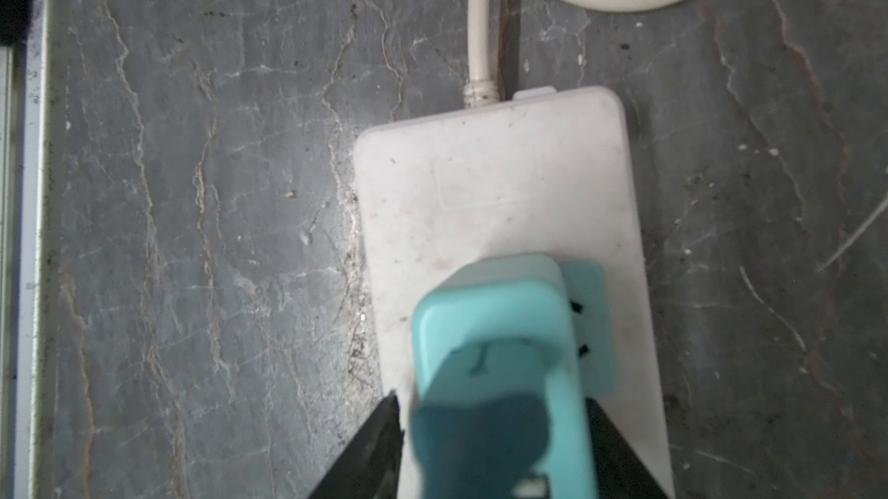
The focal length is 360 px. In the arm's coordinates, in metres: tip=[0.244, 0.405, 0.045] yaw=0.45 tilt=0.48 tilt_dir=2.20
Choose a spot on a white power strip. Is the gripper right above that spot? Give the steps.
White power strip: at (497, 176)
Going straight down, the gripper lands at: (494, 358)
Gap right in the picture ≈ 0.004 m
Gap up in the picture ≈ 0.058 m
Picture right, in the arm's axes = (cos(yaw), sin(yaw)) = (cos(0.45), sin(0.45)) = (0.900, 0.435)
Picture up, in the arm's axes = (-sin(yaw), cos(yaw)) = (-0.435, 0.900)
Move = gap right × picture right + gap up × picture up = 0.004 × (0.900, 0.435) + 0.058 × (-0.435, 0.900) = (-0.022, 0.054) m
Goal = tip + move = (0.244, 0.405) + (-0.022, 0.054) = (0.222, 0.459) m
Distance to move = √((-0.022)² + 0.054²) = 0.058 m
Lined up (within 0.02 m)? 0.058 ≥ 0.02, so no
